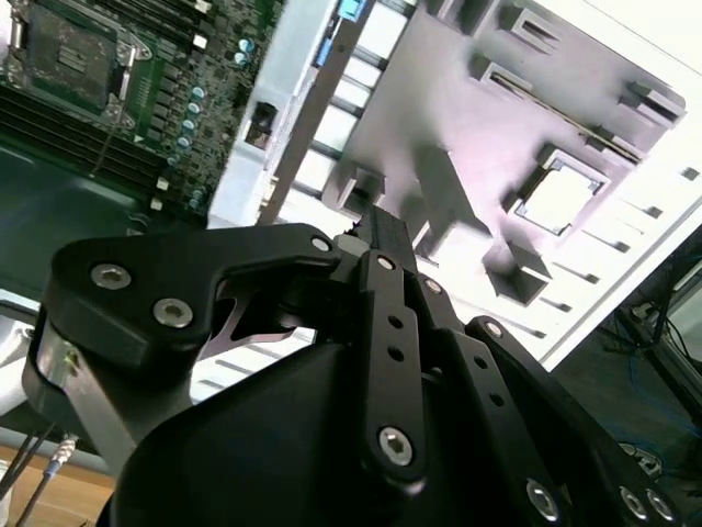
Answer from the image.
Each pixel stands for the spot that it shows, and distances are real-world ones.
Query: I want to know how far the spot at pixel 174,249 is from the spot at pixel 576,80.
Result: 33.6 centimetres
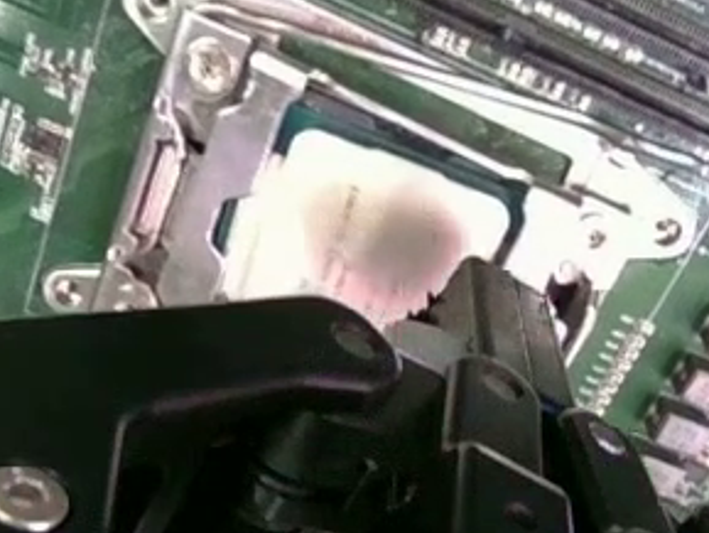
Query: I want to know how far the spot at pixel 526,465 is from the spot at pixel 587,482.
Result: 1.1 centimetres
